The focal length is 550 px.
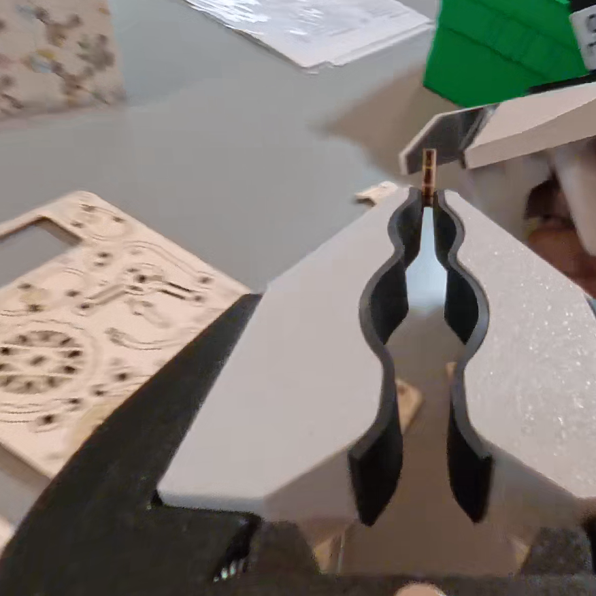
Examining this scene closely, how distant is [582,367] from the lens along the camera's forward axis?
0.075m

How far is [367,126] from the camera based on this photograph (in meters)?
0.348

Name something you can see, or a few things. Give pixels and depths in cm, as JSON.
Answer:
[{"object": "smooth grey table", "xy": [235, 144], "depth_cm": 30.5}]

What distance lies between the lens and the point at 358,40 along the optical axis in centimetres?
43.9

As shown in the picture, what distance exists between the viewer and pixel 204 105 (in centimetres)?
32.4

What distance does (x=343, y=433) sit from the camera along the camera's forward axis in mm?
74
